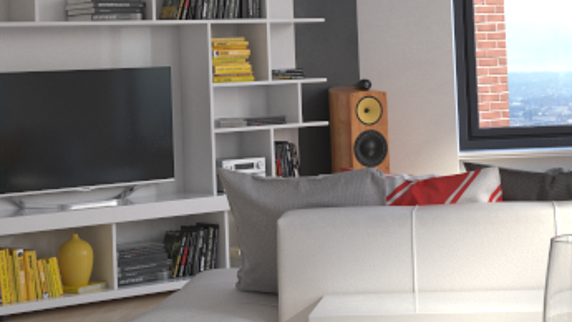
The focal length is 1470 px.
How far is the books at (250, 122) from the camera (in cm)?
841.9
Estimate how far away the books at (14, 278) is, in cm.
727.8
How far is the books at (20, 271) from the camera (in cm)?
730.3
